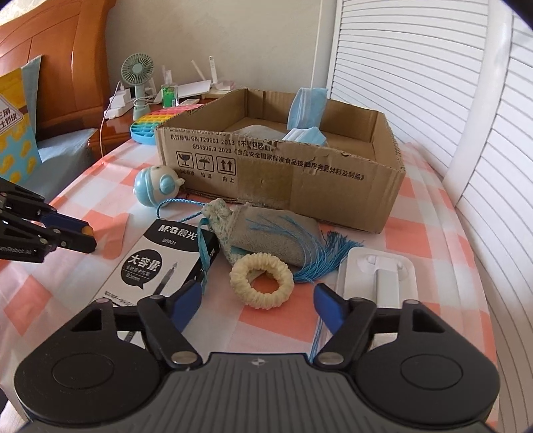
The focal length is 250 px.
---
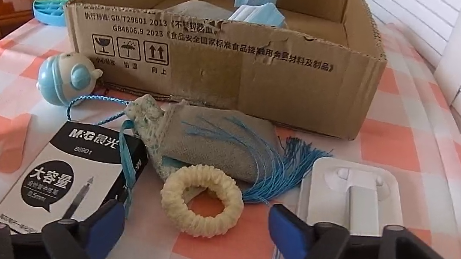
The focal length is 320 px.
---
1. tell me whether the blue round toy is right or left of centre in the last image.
left
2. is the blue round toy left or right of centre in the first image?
left
